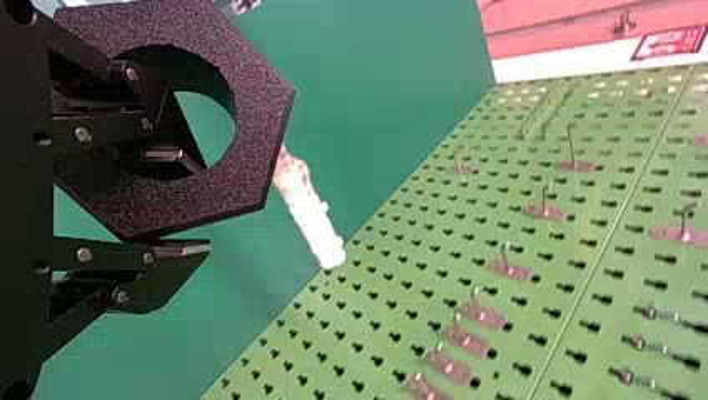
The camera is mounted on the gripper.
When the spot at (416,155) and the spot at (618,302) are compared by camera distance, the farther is the spot at (416,155).
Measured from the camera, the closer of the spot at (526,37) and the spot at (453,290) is the spot at (453,290).
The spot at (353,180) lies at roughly 86.3 centimeters from the camera.
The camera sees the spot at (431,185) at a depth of 90.7 centimeters.
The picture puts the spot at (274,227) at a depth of 74.9 centimeters.
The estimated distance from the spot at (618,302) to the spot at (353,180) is 55.7 centimeters.
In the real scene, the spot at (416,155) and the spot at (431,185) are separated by 12.5 centimeters, point to point.
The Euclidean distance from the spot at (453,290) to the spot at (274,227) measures 37.3 centimeters.
